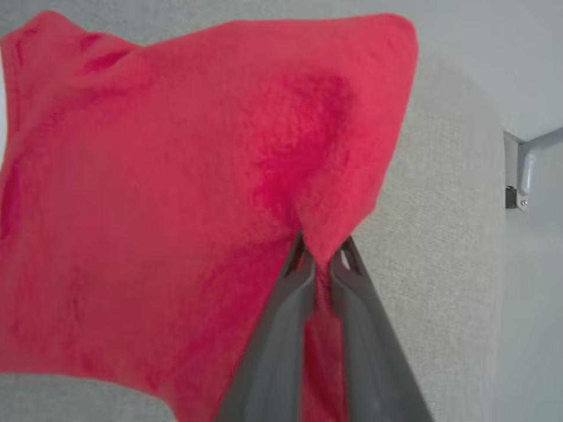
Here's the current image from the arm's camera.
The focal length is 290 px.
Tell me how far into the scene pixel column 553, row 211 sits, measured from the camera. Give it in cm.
60.4 centimeters.

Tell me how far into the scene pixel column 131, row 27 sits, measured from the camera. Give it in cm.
20.8 centimeters.

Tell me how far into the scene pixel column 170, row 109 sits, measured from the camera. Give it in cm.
16.0 centimeters.

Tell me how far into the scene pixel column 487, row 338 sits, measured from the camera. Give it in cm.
25.5 centimeters.

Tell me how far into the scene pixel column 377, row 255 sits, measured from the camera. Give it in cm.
23.2 centimeters.

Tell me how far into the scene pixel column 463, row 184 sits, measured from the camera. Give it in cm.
28.1 centimeters.

